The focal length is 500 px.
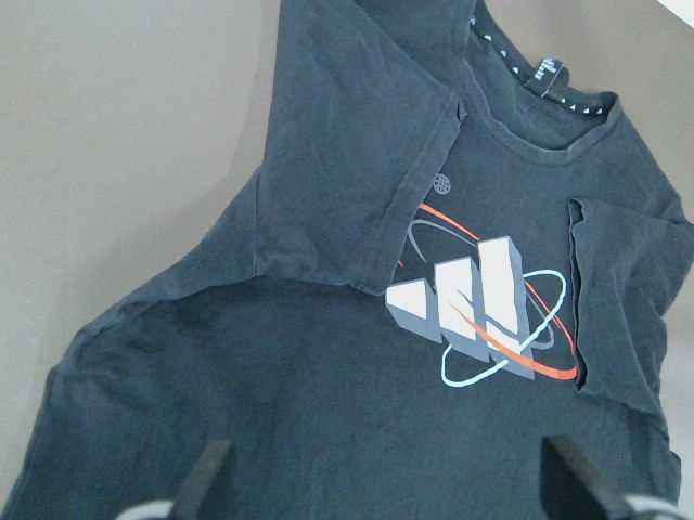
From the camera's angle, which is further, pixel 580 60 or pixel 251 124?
pixel 580 60

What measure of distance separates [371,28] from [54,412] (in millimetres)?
351

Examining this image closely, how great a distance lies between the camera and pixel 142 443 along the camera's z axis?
0.940ft

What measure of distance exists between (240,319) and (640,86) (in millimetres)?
501

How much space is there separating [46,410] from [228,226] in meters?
0.144

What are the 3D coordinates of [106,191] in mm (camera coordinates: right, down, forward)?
(-148, -44, 311)

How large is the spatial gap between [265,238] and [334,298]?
0.212 feet

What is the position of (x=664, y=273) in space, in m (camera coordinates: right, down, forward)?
(0.303, 0.010, 0.481)

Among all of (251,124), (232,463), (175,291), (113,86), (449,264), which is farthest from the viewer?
(449,264)

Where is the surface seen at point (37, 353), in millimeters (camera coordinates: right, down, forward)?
(-172, 50, 279)

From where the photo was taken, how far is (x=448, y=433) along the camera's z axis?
14.94 inches

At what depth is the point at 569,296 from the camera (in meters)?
0.453

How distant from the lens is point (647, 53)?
55.9cm

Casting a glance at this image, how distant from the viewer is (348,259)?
364 mm

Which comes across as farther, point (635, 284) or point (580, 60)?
point (580, 60)

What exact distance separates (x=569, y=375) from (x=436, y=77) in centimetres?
28.6

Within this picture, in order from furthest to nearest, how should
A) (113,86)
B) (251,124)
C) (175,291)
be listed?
(251,124), (113,86), (175,291)

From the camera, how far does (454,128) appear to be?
0.427 m

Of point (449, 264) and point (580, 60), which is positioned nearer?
point (449, 264)

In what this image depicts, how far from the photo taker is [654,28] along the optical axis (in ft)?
1.872

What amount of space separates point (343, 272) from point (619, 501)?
0.269 metres

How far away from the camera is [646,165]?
1.579ft

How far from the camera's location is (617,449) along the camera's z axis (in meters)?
0.454
